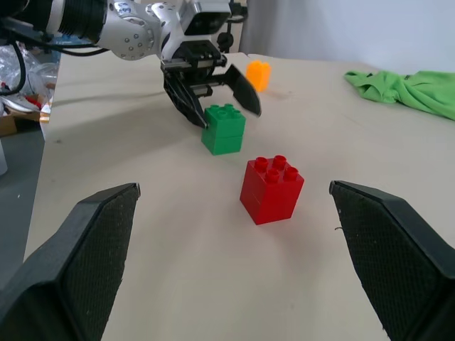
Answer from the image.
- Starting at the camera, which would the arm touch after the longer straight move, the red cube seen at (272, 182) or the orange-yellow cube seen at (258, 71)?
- The orange-yellow cube.
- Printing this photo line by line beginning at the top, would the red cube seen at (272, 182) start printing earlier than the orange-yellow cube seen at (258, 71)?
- No.
